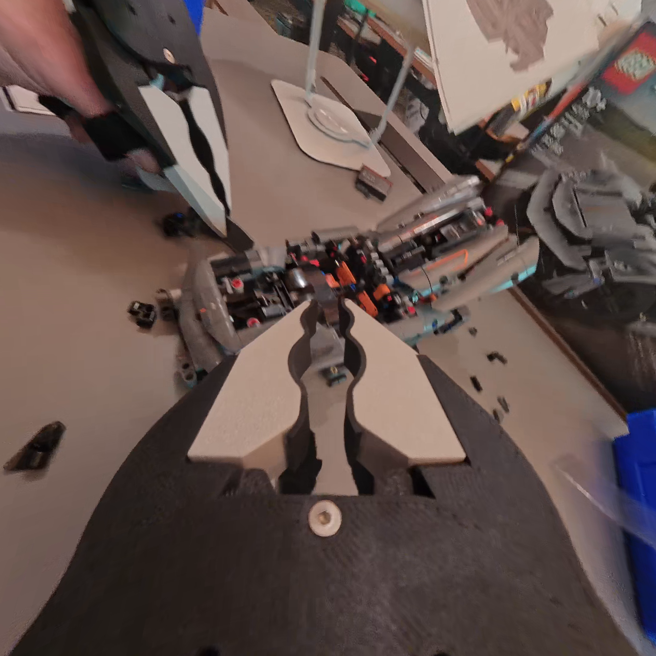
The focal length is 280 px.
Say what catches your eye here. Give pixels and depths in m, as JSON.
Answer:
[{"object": "model", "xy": [408, 270], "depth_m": 0.227}, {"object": "dark panel", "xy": [239, 236], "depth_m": 0.238}, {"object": "blue bin", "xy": [639, 479], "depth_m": 0.265}]

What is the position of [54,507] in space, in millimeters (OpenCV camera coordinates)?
(-127, 83, 128)

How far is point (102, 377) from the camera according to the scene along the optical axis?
0.16 m

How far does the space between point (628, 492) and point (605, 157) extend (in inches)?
14.80

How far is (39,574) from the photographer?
0.381 ft

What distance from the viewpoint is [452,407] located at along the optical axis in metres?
0.08

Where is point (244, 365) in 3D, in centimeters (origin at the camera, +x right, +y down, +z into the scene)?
(-2.7, 1.2, 8.9)

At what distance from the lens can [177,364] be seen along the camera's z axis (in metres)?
0.18

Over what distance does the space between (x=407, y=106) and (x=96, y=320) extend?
2976mm

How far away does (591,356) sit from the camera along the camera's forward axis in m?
0.39

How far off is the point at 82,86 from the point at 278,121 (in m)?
0.31

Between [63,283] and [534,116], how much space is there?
2.19 m

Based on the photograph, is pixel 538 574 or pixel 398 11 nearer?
pixel 538 574

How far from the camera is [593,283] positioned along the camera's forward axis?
36.8 cm

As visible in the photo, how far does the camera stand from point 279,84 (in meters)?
0.47

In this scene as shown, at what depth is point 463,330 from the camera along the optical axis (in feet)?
1.07

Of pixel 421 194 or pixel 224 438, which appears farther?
pixel 421 194

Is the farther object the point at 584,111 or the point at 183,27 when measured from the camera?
the point at 584,111
